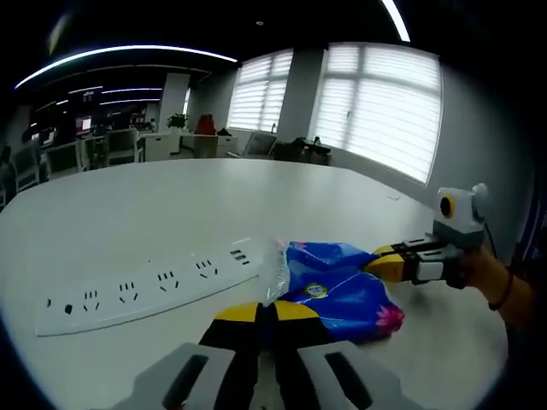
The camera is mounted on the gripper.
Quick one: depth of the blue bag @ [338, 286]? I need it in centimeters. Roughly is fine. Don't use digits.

thirteen centimetres

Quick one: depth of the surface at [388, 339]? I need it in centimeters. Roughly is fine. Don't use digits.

twelve centimetres

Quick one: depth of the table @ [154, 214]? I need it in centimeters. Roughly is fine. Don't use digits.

twenty-four centimetres

